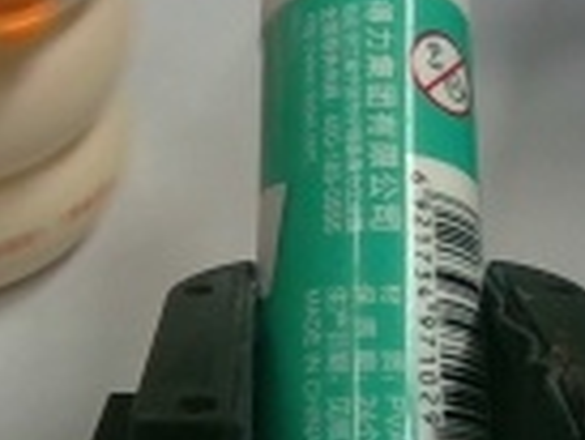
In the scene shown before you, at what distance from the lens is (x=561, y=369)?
78mm

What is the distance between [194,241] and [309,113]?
15.4cm

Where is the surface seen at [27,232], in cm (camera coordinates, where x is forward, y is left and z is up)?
(20.4, 5.8, -0.3)

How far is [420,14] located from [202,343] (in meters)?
0.039

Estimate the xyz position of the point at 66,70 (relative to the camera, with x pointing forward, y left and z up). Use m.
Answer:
(0.189, 0.045, 0.030)

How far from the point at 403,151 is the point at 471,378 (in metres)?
0.022

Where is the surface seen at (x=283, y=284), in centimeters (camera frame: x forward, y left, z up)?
(9.2, 0.1, -0.6)

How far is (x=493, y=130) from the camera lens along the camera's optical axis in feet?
0.969

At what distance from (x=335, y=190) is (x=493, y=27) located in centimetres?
26.6

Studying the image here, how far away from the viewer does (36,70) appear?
0.182 m

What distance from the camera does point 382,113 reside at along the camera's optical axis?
0.089m

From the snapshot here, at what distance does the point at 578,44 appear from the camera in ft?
1.110

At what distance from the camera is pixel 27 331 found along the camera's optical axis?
0.699 feet

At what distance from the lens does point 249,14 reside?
12.56 inches

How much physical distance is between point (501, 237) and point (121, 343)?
0.366 feet

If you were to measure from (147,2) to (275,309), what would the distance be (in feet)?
0.793

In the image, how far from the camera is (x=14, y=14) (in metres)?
0.162

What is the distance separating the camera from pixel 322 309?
3.48 inches
